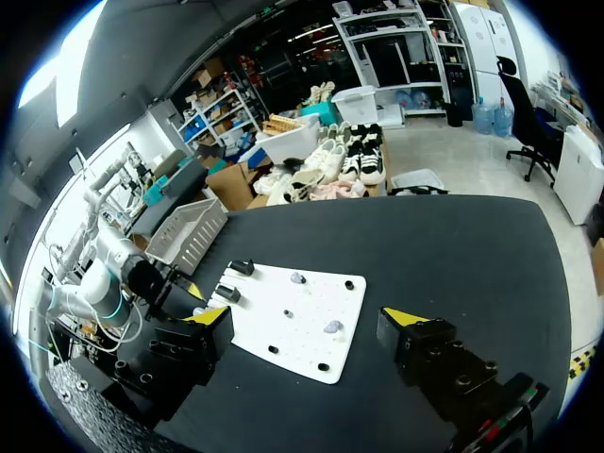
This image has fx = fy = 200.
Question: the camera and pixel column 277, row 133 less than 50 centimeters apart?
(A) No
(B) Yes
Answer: A

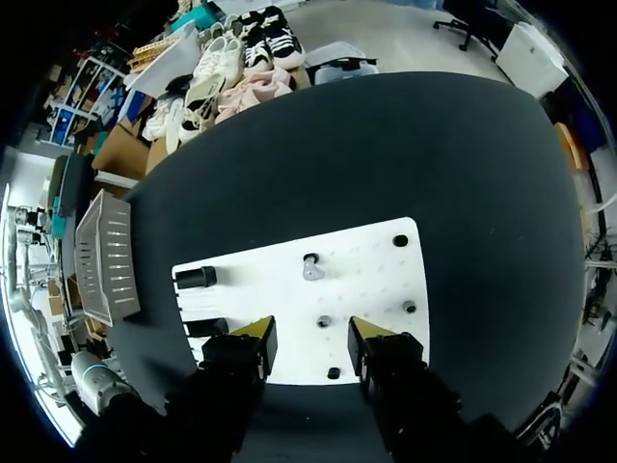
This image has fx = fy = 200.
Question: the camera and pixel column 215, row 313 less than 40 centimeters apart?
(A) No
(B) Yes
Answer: B

